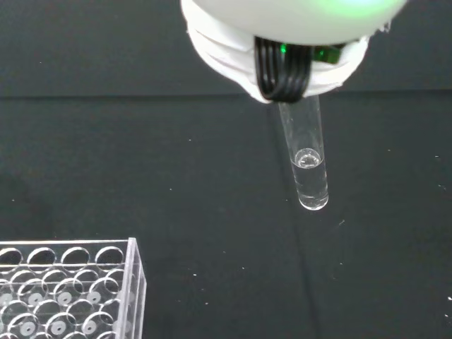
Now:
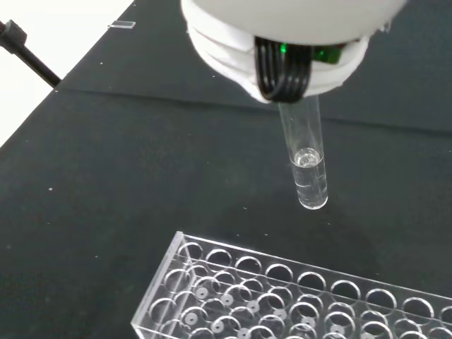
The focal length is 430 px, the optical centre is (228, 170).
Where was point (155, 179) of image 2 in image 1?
out of view
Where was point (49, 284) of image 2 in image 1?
out of view
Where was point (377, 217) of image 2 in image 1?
[59, 180]
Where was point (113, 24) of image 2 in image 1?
out of view
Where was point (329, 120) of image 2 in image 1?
[23, 94]
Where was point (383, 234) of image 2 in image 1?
[63, 194]
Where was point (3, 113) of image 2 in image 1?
out of view
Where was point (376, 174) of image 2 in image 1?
[64, 139]
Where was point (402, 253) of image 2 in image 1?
[78, 207]
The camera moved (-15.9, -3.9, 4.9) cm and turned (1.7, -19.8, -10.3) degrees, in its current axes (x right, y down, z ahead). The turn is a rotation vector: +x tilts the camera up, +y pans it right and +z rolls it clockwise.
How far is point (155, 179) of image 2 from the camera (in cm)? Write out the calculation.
Same point in image 1: out of view, so can't triangulate
Depth by eye ≈ 48.5 cm
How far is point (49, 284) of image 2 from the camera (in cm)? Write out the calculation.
Same point in image 1: out of view, so can't triangulate
Depth by eye ≈ 40.7 cm
